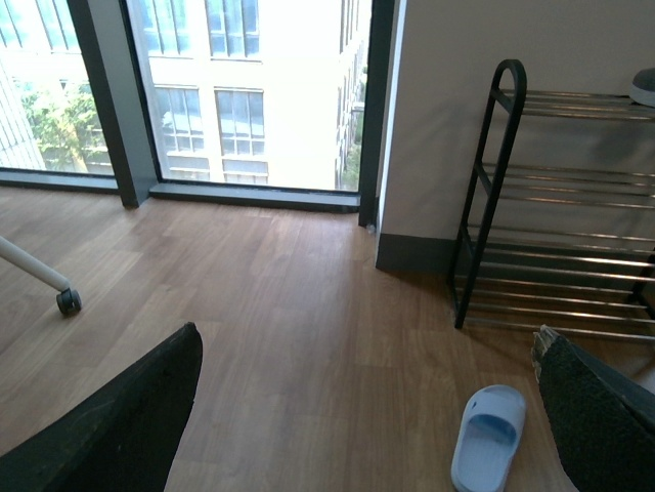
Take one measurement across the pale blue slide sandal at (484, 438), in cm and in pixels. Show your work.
Actual span ~ 8.3 cm
Endpoints: (460, 433), (516, 446)
Span in pixels = sqrt((516 - 460)**2 + (446 - 433)**2) = 57 px
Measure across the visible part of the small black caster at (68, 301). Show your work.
Actual span ~ 5.4 cm
Endpoints: (66, 289), (71, 313)
Span in pixels = sqrt((71 - 66)**2 + (313 - 289)**2) = 25 px
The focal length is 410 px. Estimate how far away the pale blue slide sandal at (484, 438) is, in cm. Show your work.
Distance from the camera = focal length * actual span / span in pixels = 410 * 8.3 / 57 = 59.7 cm
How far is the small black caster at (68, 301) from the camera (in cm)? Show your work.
Distance from the camera = focal length * actual span / span in pixels = 410 * 5.4 / 25 = 88.6 cm
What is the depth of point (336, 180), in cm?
141.8
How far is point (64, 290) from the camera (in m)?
0.883
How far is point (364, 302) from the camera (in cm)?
89.2
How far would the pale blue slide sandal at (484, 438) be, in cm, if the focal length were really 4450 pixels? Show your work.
Distance from the camera = focal length * actual span / span in pixels = 4450 * 8.3 / 57 = 648.0 cm
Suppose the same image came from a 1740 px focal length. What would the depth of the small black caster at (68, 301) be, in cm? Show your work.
Distance from the camera = focal length * actual span / span in pixels = 1740 * 5.4 / 25 = 375.8 cm
